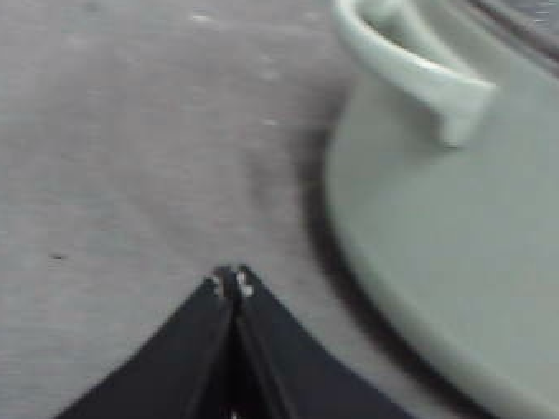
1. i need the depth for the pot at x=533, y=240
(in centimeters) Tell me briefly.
The range from the camera to the pot at x=533, y=240 is 24.1 cm.
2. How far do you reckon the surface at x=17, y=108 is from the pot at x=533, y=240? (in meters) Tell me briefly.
Going straight from the surface at x=17, y=108 to the pot at x=533, y=240 covers 0.255 m.
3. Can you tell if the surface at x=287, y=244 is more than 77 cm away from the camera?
No.
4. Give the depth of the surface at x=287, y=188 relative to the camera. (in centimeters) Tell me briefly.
Looking through the camera, the surface at x=287, y=188 is about 38.0 cm away.
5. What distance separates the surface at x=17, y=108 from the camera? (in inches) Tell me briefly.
In camera coordinates, the surface at x=17, y=108 has a depth of 14.6 in.
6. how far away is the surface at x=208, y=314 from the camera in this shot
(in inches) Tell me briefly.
The surface at x=208, y=314 appears at a camera distance of 4.3 in.
